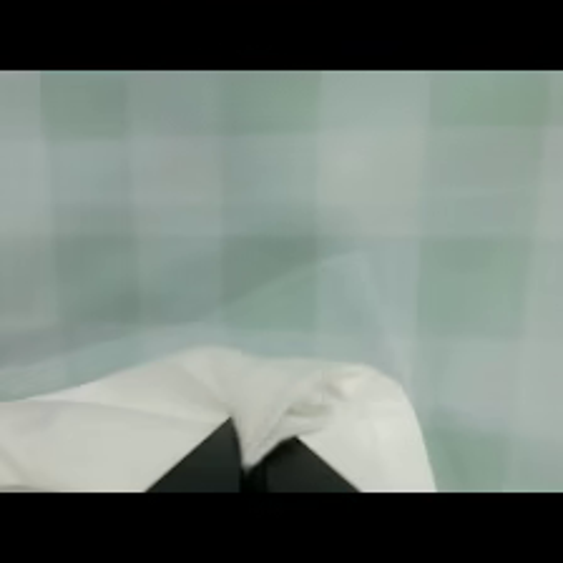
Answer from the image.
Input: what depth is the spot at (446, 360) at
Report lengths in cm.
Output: 24
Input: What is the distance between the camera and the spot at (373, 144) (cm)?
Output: 23
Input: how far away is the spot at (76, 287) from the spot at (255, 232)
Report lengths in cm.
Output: 9
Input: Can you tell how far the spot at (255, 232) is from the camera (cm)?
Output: 24
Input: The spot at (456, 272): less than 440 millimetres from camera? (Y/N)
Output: Y.
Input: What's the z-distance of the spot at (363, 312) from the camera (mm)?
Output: 241
